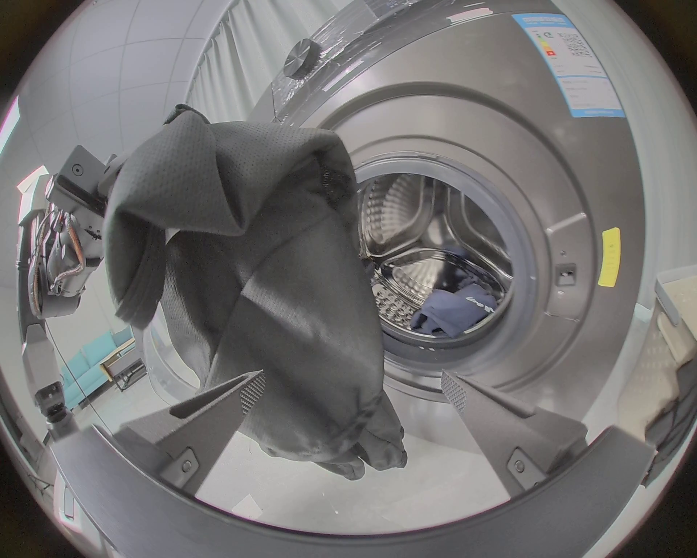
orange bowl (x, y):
Not in frame.
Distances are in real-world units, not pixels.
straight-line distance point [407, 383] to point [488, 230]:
39.2 cm.
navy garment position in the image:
[453, 310]
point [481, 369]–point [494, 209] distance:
21.2 cm.
